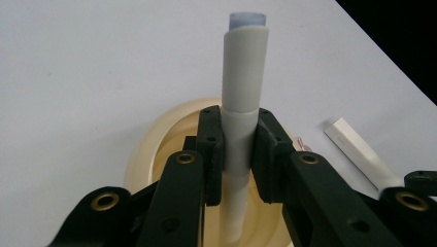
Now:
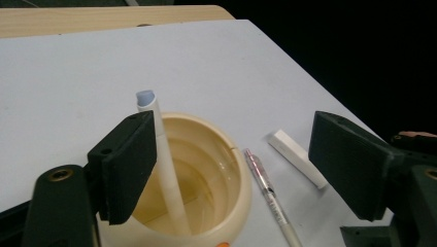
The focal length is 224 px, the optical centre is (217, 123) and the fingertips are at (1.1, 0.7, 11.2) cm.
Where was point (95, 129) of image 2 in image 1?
[135, 102]
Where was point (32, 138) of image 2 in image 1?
[73, 108]
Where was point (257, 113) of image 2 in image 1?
[313, 95]
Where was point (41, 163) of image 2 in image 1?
[81, 136]
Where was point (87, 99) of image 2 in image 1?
[127, 68]
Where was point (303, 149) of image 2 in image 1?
[370, 148]
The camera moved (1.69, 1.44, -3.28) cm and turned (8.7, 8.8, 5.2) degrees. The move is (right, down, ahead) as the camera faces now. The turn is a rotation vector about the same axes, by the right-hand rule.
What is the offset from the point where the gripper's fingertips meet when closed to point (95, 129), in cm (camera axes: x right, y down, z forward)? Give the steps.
In image 1: (135, 102)
Lens distortion: small
Without the rotation = (135, 102) rotated by (-8.7, -8.8, -5.2) degrees = (93, 146)
Shift in y = 146 - 129 = 17 px
Pixels from centre = 146 - 123 = 23 px
Depth = (focal length * move down - pixels from centre * move ahead) / shift = (224 * 1.44 - 23 * (-3.28)) / 17 = (322.56 - (-75.44)) / 17 = 398 / 17 = 23.4 cm
Right of the camera ~ -12.9 cm
Down from the camera ~ 0.6 cm
Offset = (right, down, depth) - fingertips = (-12.9, 0.6, 23.4) - (1.1, 0.7, 11.2) = (-14.0, -0.1, 12.2) cm
Between the fingers? no
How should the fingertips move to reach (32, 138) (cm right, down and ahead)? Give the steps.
In image 1: (73, 108)
Lens distortion: small
Without the rotation = (73, 108) rotated by (-8.7, -8.8, -5.2) degrees = (18, 159)
Shift in y = 159 - 138 = 21 px
Pixels from centre = 159 - 123 = 36 px
Depth = (focal length * move down - pixels from centre * move ahead) / shift = (224 * 1.44 - 36 * (-3.28)) / 21 = (322.56 - (-118.08)) / 21 = 440.64 / 21 = 21.0 cm
Right of the camera ~ -17.6 cm
Down from the camera ~ 1.5 cm
Offset = (right, down, depth) - fingertips = (-17.6, 1.5, 21.0) - (1.1, 0.7, 11.2) = (-18.7, 0.8, 9.8) cm
Between the fingers? no
